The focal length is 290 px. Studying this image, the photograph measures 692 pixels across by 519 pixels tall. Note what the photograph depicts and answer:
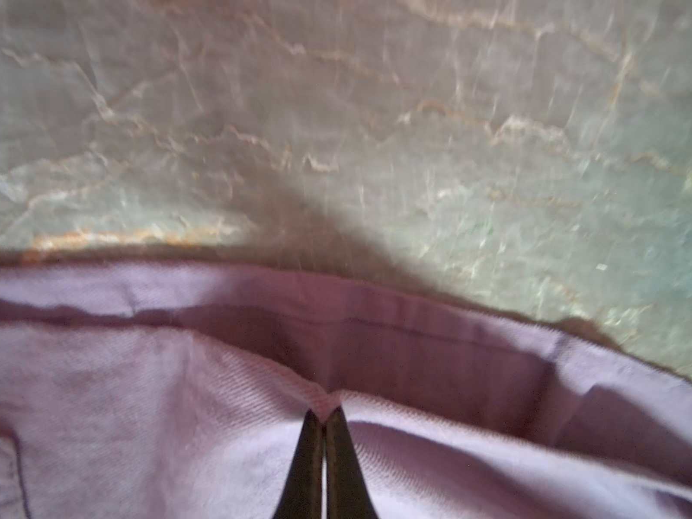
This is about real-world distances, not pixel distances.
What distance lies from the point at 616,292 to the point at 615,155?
0.253 feet

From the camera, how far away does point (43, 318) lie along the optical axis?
0.116 metres

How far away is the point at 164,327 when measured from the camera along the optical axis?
128mm

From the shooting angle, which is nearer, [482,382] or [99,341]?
[99,341]

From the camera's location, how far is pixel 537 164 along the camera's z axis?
15.5cm

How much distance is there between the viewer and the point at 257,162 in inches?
4.90

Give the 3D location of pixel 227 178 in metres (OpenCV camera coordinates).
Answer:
(-0.052, -0.033, 0.123)

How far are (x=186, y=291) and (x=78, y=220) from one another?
0.051 m

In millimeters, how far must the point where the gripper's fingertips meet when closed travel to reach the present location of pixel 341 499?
34

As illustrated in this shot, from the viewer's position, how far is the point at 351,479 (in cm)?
6.6

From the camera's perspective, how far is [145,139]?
0.112 metres

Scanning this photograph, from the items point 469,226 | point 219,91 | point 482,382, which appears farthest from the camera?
point 482,382

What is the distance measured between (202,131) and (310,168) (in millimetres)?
47

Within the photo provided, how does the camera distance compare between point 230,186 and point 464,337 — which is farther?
point 464,337

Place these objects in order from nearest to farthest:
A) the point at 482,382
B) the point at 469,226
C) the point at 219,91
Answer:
the point at 219,91
the point at 469,226
the point at 482,382

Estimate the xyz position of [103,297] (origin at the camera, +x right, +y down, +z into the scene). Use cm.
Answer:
(-10.7, 1.6, 12.0)

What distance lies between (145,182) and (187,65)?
4.7 centimetres

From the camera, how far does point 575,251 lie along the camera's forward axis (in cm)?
17.4

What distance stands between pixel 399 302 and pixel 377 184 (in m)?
0.058

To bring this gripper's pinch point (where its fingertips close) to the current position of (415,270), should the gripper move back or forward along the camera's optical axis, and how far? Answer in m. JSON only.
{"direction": "forward", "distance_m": 0.059}

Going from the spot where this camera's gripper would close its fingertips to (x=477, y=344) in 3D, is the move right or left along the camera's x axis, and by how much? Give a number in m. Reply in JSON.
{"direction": "right", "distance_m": 0.082}

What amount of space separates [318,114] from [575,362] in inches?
7.90

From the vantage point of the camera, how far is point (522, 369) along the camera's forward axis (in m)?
0.185

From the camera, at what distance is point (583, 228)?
0.171 metres

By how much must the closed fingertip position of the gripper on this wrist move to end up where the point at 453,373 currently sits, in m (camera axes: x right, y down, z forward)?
(0.069, 0.012, 0.080)

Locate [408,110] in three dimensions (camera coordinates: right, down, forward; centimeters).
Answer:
(2.8, -6.3, 13.4)
